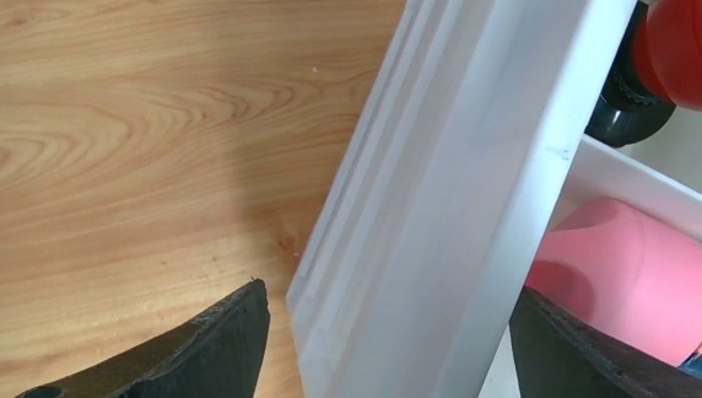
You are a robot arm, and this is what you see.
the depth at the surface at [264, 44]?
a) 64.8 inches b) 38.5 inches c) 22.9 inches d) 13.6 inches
d
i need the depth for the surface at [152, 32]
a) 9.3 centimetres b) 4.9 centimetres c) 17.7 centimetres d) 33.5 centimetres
d
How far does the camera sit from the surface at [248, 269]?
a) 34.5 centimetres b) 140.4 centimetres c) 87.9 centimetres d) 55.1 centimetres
a
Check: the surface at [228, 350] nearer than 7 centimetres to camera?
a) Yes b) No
b
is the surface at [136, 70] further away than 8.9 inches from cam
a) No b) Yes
b
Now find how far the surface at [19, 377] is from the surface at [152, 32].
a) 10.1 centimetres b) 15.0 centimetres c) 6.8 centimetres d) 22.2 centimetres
d
